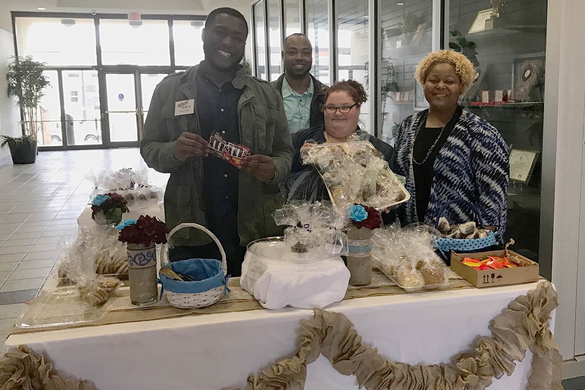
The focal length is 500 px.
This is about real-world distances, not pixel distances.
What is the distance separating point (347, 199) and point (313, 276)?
0.40 metres

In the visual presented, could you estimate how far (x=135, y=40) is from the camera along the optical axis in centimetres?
1387

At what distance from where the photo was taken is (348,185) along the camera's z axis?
1.85m

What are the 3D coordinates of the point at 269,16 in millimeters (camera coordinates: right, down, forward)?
(-402, -3143, 8782)

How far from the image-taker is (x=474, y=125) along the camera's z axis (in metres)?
2.09

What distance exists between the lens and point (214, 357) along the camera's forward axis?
147 centimetres

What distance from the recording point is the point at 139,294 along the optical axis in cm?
156

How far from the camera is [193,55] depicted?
14.4 m

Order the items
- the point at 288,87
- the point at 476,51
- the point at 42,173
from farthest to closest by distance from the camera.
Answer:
the point at 42,173 → the point at 476,51 → the point at 288,87

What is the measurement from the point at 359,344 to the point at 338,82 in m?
1.09

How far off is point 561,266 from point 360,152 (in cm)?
129

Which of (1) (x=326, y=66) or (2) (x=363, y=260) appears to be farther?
(1) (x=326, y=66)

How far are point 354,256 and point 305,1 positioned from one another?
18.6ft

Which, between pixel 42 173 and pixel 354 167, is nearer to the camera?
pixel 354 167

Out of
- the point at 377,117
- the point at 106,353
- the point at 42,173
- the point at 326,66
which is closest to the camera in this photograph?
the point at 106,353

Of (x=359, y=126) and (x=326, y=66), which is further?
(x=326, y=66)

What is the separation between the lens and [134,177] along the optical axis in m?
2.94

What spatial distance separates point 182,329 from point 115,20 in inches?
549

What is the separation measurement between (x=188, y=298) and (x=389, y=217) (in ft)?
3.39

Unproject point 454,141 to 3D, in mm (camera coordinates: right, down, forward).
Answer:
(683, -226, 2097)

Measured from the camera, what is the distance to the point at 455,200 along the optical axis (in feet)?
6.98

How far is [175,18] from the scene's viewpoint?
13.7m

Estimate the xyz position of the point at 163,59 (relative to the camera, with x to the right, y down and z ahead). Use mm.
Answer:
(-3628, -3809, 14043)
